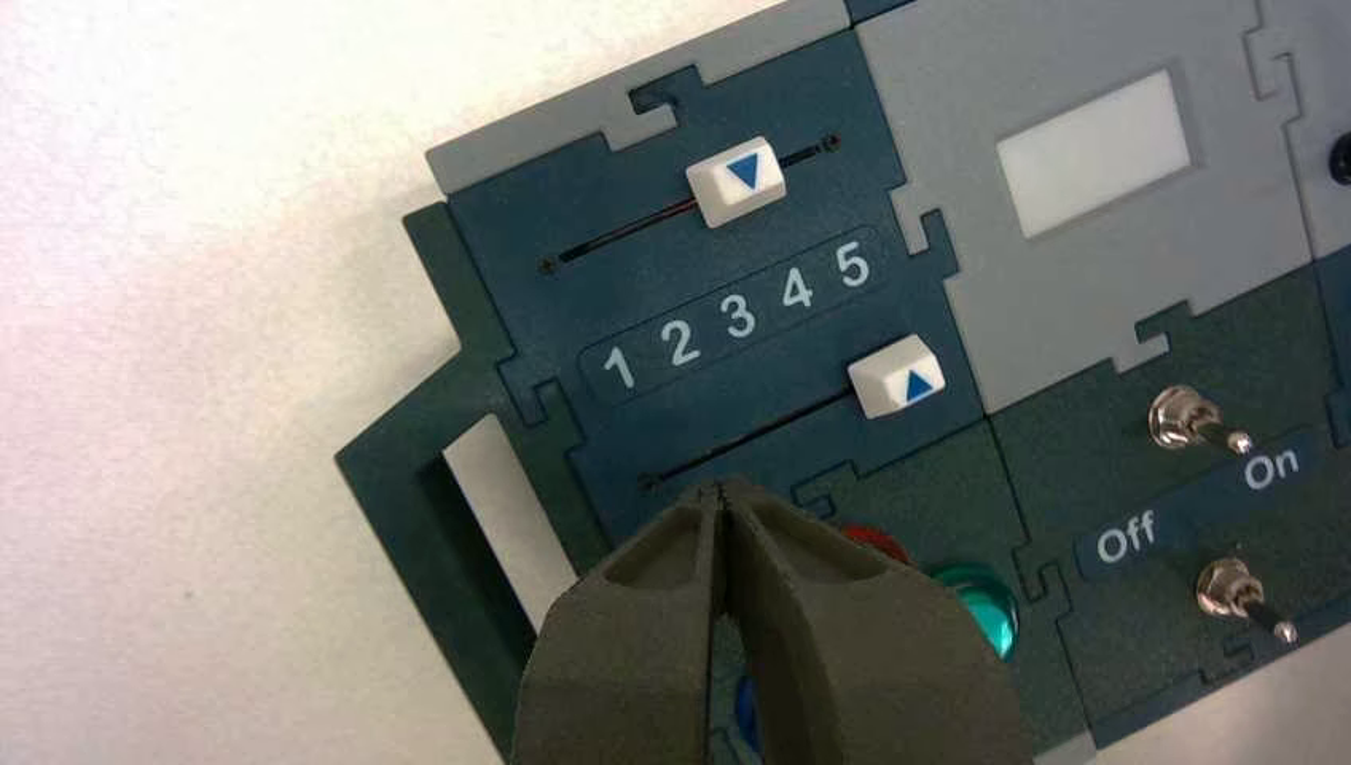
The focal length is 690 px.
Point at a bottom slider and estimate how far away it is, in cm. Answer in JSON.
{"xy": [897, 378], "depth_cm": 15.3}
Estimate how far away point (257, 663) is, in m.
0.244
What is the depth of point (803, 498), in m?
0.170
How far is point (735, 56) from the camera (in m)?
0.152
